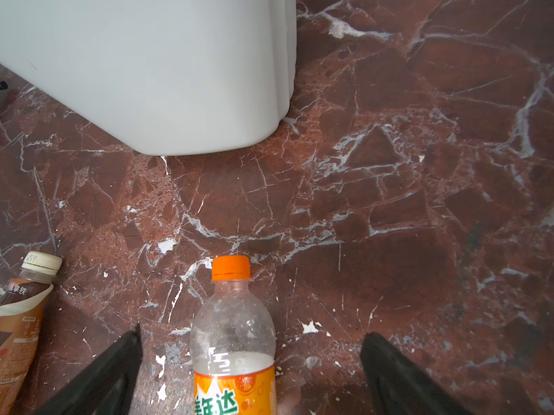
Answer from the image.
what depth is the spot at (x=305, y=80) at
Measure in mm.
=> 262 millimetres.
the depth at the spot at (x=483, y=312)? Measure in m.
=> 0.184 metres.
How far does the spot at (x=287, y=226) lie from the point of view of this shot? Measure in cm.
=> 22.1 centimetres.
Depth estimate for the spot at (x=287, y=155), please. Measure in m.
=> 0.241 metres.
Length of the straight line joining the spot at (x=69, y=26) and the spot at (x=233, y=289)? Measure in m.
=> 0.172 metres.
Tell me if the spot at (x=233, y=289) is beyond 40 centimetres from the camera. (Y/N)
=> N.
